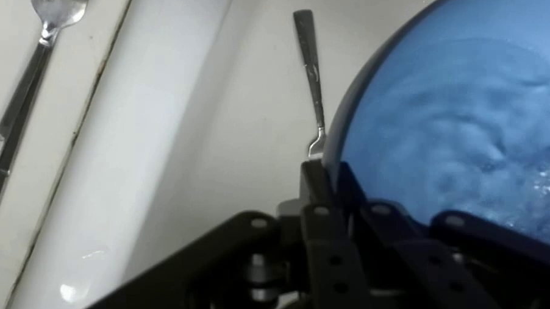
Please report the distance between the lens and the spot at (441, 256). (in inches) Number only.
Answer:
4.0
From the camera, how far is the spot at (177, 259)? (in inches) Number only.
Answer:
4.1
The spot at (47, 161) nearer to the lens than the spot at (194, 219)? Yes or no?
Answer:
yes
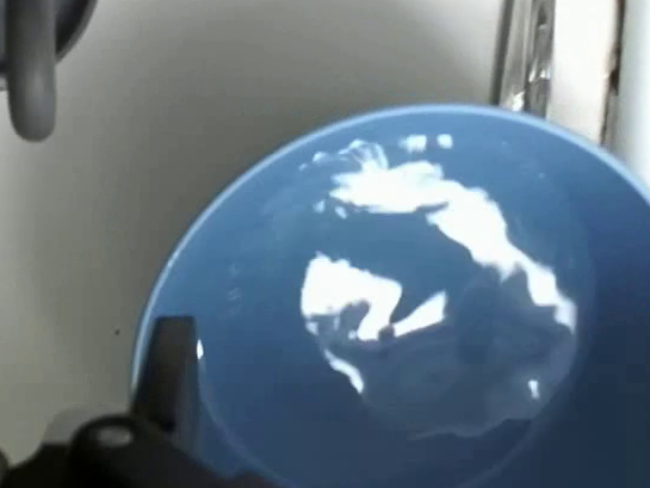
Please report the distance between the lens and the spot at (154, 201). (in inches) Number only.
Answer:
11.5
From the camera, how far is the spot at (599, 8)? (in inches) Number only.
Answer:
11.6
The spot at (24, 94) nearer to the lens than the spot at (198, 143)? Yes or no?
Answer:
yes
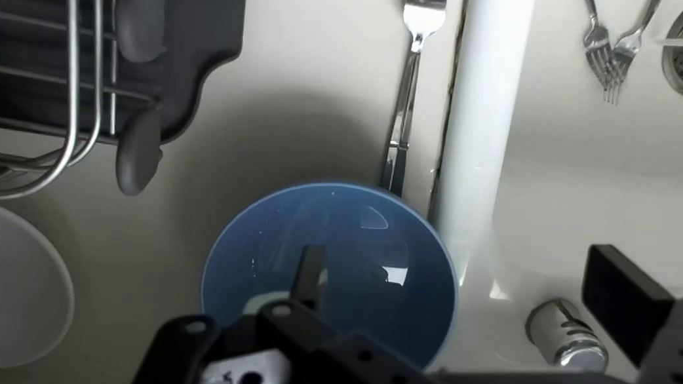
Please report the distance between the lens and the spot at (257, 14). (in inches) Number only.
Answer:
12.6
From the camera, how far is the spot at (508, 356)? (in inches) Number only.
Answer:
15.6
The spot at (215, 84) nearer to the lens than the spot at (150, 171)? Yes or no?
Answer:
no
